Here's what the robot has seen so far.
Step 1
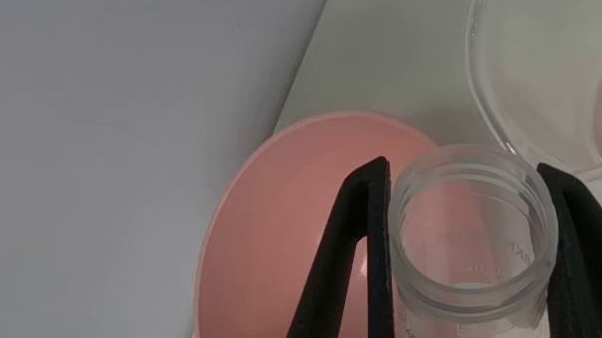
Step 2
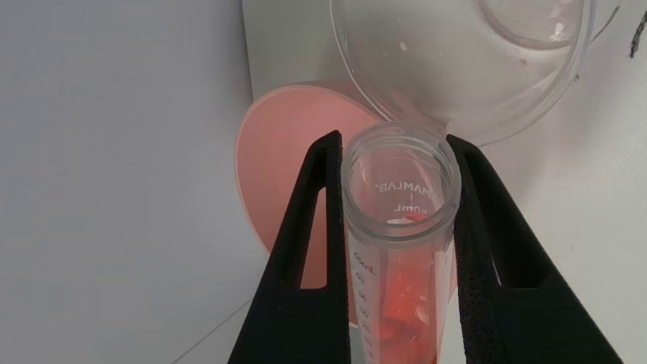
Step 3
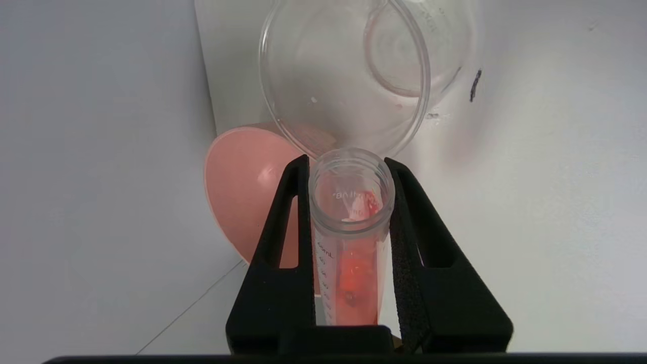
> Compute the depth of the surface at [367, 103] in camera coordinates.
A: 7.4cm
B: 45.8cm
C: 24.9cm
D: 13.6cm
C
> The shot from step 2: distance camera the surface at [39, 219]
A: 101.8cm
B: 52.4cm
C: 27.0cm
C
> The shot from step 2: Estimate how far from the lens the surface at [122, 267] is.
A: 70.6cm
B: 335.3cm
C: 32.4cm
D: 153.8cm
C
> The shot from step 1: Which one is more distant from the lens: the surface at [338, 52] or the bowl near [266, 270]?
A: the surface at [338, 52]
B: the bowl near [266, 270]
A
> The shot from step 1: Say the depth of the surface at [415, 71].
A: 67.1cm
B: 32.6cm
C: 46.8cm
B
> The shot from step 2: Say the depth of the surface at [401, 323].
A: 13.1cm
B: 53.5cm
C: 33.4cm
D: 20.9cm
A
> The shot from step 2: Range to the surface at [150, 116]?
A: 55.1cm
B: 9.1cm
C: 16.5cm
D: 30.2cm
D
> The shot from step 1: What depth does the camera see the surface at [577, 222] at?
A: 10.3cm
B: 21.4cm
A
